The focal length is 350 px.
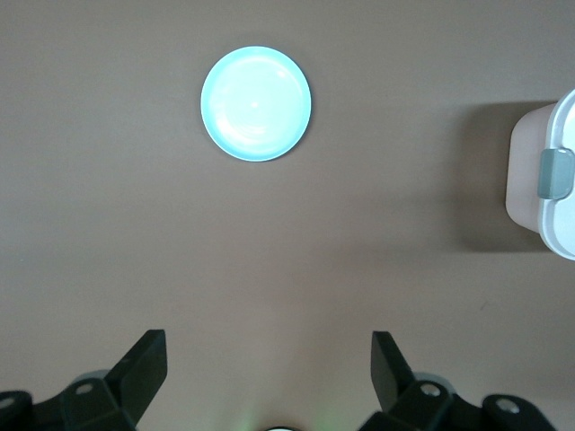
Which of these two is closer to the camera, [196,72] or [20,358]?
[196,72]

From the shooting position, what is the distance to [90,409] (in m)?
0.094

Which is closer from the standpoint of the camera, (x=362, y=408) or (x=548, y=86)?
(x=548, y=86)

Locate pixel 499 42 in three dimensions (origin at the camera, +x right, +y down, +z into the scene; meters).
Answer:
(0.339, -0.287, 0.560)

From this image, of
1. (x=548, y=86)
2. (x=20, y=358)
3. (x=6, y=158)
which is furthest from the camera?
(x=20, y=358)

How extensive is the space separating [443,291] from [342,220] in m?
0.229

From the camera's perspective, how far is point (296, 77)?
0.574m

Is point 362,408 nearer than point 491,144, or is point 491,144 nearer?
point 491,144

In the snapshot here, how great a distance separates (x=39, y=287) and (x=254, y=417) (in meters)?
0.498

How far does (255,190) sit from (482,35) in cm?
45.2

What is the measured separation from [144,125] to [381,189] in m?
0.432

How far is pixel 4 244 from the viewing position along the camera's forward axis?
663 millimetres

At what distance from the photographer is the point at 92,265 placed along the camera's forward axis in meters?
0.661

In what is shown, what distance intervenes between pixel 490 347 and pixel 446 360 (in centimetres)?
8.3

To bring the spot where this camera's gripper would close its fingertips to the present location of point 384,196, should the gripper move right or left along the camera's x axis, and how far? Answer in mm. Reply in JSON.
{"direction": "right", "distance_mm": 175}

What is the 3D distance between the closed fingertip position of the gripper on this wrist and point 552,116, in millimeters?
485

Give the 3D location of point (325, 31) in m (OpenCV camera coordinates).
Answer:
(0.058, -0.309, 0.571)

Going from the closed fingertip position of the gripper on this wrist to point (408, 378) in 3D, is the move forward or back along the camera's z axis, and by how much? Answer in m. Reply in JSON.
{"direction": "back", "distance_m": 0.049}

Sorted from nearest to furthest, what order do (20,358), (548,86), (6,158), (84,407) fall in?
(84,407), (548,86), (6,158), (20,358)

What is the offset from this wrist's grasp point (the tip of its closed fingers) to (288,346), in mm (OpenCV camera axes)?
(8, 182, 506)

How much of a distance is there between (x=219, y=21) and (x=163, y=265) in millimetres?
440

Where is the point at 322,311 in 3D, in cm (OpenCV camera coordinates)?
(6.1, 17.3, 65.5)

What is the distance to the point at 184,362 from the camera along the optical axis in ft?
2.256

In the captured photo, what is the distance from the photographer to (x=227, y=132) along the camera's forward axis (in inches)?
23.59

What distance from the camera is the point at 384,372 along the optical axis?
0.129 metres

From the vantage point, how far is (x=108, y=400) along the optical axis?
0.099 metres

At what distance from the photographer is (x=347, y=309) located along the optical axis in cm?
65.2
